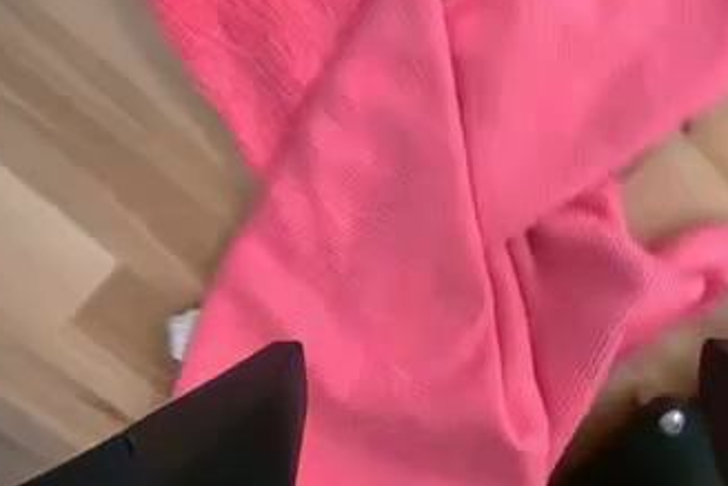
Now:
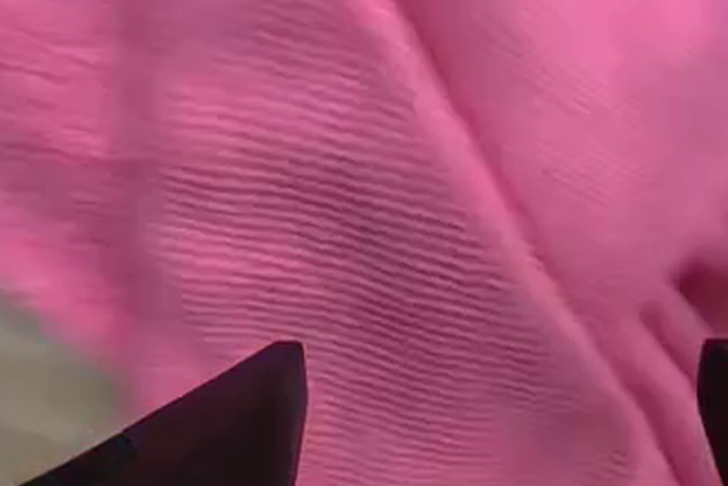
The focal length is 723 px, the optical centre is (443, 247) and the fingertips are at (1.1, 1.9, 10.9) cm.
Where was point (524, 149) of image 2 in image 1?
[489, 151]
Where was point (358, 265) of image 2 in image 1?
[399, 177]
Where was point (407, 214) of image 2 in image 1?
[426, 157]
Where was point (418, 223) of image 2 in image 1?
[429, 163]
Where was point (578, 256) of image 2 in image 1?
[490, 208]
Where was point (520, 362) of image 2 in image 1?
[447, 245]
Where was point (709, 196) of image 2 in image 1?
[555, 199]
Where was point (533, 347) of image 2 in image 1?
[455, 240]
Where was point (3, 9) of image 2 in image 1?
[292, 8]
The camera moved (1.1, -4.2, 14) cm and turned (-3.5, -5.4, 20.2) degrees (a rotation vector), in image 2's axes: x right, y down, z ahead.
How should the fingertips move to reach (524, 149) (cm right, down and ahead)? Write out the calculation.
Same point in image 1: (489, 151)
Lens distortion: small
Corrected for the turn = (489, 151) rotated by (3.5, 5.4, -20.2) degrees = (513, 83)
Shift in y = 83 - 149 = -66 px
Pixels from centre = 83 - 247 = -164 px
Depth = (focal length × move down - pixels from centre × move ahead) / shift = (723 × (-4.2) - (-164) × 14) / (-66) = (-3036.6 - (-2296)) / (-66) = -740.6 / (-66) = 11.2 cm
Right of the camera = (x - centre x) × depth / focal length = (524 - 443) × 11.2 / 723 = 1.3 cm
Down from the camera = (y - centre y) × depth / focal length = (149 - 247) × 11.2 / 723 = -1.5 cm
Offset = (right, down, depth) - fingertips = (1.3, -1.5, 11.2) - (1.1, 1.9, 10.9) = (0.2, -3.4, 0.3) cm
Between the fingers? no
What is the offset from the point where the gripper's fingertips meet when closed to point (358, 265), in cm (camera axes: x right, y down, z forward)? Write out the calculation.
Same point in image 1: (399, 177)
Lens distortion: small
Corrected for the turn = (399, 177) rotated by (3.5, 5.4, -20.2) degrees = (436, 141)
Shift in y = 141 - 265 = -124 px
Pixels from centre = 141 - 247 = -106 px
Depth = (focal length × move down - pixels from centre × move ahead) / shift = (723 × (-4.2) - (-106) × 14) / (-124) = (-3036.6 - (-1484)) / (-124) = -1552.6 / (-124) = 12.5 cm
Right of the camera = (x - centre x) × depth / focal length = (358 - 443) × 12.5 / 723 = -1.5 cm
Down from the camera = (y - centre y) × depth / focal length = (265 - 247) × 12.5 / 723 = 0.3 cm
Offset = (right, down, depth) - fingertips = (-1.5, 0.3, 12.5) - (1.1, 1.9, 10.9) = (-2.6, -1.6, 1.6) cm
Between the fingers? no
